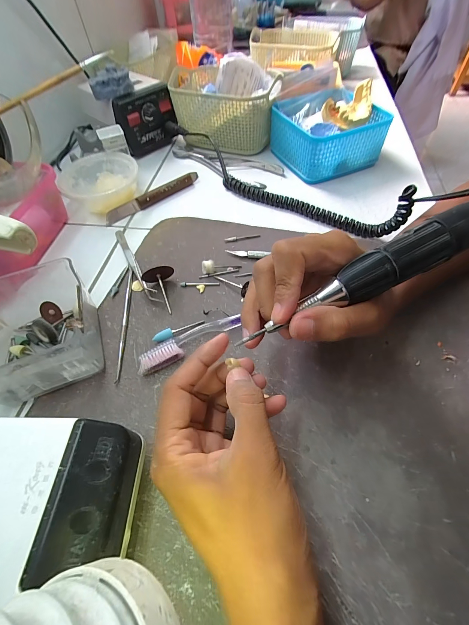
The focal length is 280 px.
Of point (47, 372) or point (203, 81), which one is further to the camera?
point (203, 81)

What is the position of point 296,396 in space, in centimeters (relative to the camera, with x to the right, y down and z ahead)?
(5.0, 6.8, 23.1)

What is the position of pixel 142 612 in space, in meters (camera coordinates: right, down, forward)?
(-0.025, 0.081, 0.077)

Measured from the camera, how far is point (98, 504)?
0.491 ft

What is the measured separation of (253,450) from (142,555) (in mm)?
115

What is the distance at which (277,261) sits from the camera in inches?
6.62

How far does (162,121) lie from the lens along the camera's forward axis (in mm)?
463

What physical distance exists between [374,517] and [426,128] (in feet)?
6.83

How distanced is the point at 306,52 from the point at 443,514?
2.277 ft

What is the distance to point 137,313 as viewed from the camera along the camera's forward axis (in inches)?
11.31

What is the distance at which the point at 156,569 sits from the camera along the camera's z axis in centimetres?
17.4

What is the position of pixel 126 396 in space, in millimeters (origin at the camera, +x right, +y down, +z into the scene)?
(-91, 71, 239)

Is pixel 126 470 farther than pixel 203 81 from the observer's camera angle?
No

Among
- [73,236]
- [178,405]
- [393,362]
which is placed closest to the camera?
[178,405]

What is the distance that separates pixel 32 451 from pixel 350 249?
21.8 centimetres

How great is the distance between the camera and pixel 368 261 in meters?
0.17

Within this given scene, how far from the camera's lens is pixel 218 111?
41.5 cm

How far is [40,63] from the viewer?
505 millimetres

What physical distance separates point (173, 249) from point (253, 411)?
0.794 ft

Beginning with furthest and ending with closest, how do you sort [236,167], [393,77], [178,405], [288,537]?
[393,77] > [236,167] > [178,405] > [288,537]

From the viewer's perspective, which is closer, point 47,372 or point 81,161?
point 47,372

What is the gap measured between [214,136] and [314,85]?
0.561 ft

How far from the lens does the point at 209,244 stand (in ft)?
1.12
